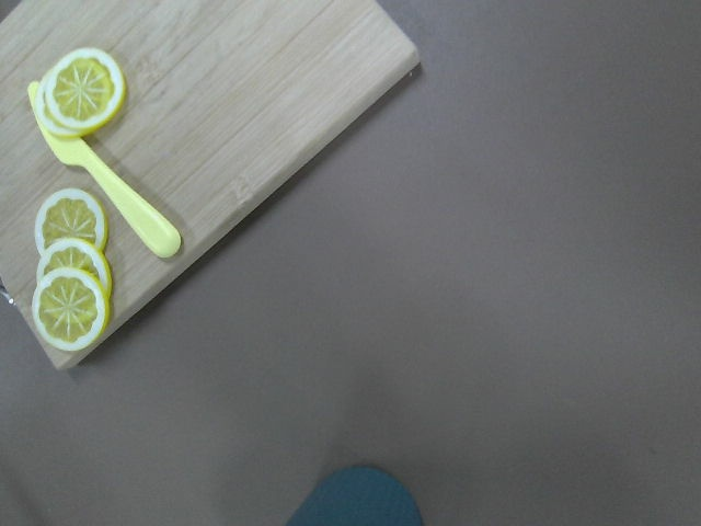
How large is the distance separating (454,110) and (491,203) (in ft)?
0.212

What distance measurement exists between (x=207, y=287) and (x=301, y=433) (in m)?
0.119

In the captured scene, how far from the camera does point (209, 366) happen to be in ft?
1.160

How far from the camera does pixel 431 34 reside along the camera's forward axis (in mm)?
329

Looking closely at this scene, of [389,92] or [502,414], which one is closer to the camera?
[502,414]

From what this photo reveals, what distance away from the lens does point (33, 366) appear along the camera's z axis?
1.260 ft

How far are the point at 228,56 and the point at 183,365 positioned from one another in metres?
0.215

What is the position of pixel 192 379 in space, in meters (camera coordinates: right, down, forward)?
(-0.112, 0.083, 0.356)

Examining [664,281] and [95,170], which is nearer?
[664,281]

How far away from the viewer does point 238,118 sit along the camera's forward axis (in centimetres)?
33.7

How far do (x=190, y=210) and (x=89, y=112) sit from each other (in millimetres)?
100

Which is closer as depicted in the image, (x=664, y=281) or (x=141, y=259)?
(x=664, y=281)

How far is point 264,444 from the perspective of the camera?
34.3cm

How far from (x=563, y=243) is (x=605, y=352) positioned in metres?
0.069

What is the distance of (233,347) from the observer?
1.150 ft

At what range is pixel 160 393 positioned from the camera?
0.361 meters

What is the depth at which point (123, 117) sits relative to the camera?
35.5 cm

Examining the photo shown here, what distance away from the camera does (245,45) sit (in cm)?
33.8

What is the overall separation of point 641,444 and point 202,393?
11.04 inches

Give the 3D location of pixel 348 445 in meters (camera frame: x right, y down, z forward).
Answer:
(-0.002, 0.120, 0.331)

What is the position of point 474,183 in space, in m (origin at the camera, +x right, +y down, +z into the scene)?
(0.078, -0.049, 0.320)
